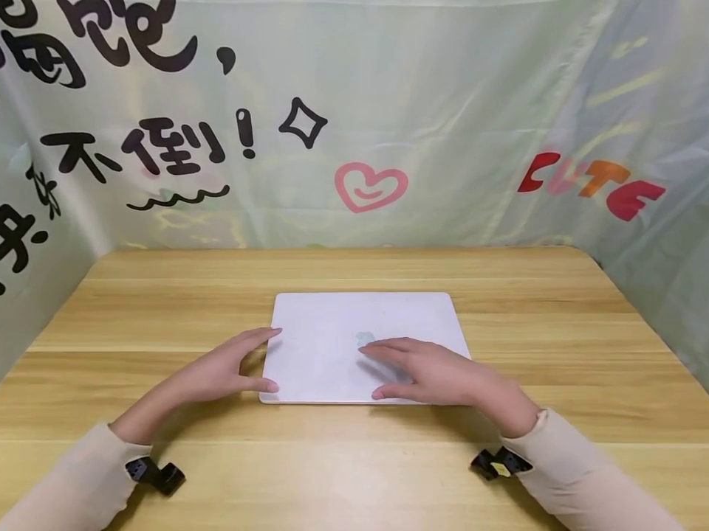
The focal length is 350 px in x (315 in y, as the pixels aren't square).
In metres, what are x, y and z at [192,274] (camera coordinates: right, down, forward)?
(-0.313, 0.020, 0.649)

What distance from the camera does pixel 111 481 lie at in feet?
1.07

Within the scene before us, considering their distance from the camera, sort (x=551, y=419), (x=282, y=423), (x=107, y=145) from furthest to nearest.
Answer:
(x=107, y=145)
(x=282, y=423)
(x=551, y=419)

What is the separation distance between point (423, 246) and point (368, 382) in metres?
0.36

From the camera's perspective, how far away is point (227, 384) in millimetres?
411

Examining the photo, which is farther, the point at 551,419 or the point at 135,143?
the point at 135,143

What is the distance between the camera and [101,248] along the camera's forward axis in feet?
2.23

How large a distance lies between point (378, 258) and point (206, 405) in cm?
41.7

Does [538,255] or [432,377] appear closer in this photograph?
[432,377]

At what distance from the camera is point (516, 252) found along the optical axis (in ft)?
2.37

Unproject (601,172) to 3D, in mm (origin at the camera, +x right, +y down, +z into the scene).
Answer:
(414, -174, 610)

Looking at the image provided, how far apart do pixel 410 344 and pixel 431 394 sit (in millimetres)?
76

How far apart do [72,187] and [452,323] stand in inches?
27.22

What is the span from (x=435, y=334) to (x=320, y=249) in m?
0.30

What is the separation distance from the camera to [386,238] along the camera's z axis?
27.78 inches

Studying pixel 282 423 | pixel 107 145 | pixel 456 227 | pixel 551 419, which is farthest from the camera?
pixel 456 227

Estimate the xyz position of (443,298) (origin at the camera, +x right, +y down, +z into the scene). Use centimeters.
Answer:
(15.4, 6.3, 61.0)

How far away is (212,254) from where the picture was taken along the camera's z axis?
706 mm

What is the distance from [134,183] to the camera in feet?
1.88

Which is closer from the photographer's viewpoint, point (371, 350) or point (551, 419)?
point (551, 419)

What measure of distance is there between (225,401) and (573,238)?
0.72 meters

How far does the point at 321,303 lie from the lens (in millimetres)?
585

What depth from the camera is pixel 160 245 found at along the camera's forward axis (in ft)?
2.30
